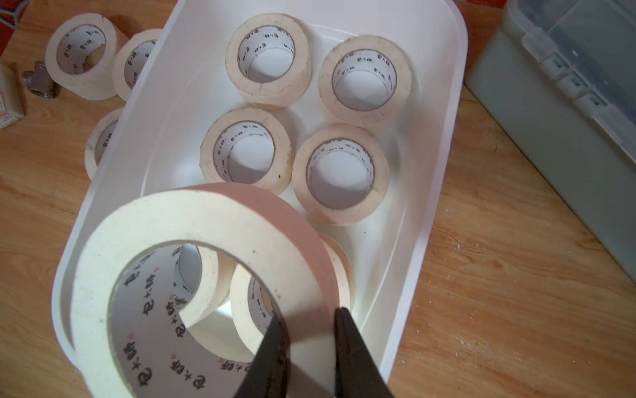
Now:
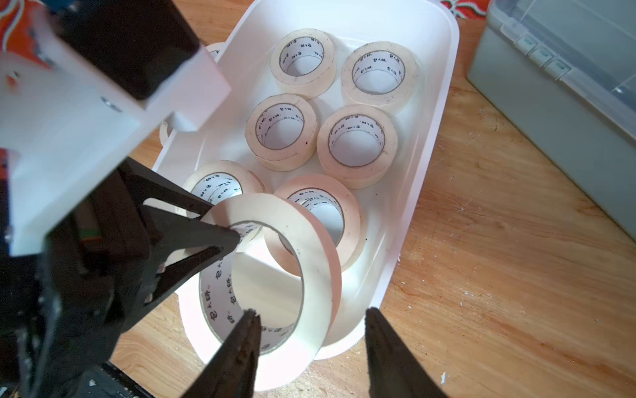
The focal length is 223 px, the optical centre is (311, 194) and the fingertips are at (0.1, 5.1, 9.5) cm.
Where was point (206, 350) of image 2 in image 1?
out of view
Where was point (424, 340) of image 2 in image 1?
[418, 396]
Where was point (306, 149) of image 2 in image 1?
[279, 185]
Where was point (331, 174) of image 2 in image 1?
[311, 217]
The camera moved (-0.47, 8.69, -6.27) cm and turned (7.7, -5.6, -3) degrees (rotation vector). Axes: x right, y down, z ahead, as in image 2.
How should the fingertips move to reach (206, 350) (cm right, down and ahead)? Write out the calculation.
Same point in image 1: out of view, so can't triangulate
Depth by eye ≈ 15.6 cm
Right of the camera ≈ -7.3 cm
Down from the camera ≈ 10.2 cm
Offset = (right, down, depth) - fingertips = (-7.3, 10.2, 15.6) - (0.1, 5.1, 9.5) = (-7.4, 5.1, 6.1) cm
Between the fingers? no
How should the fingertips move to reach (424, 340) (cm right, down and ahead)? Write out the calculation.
Same point in image 1: (418, 396)
Lens distortion: small
Without the rotation = (418, 396) rotated by (-7.7, 5.6, 3) degrees = (452, 481)
Parallax in y = 481 - 340 = 141 px
Pixels from centre = 481 - 194 = 287 px
Depth = (focal length × move down - pixels from centre × move ahead) / parallax = (223 × 8.69 - 287 × (-6.27)) / 141 = (1937.87 - (-1799.49)) / 141 = 3737.36 / 141 = 26.5 cm
Right of the camera ≈ 13.5 cm
Down from the camera ≈ 16.2 cm
Offset = (right, down, depth) - fingertips = (13.5, 16.2, 26.5) - (0.1, 5.1, 9.5) = (13.4, 11.1, 17.0) cm
Between the fingers? no
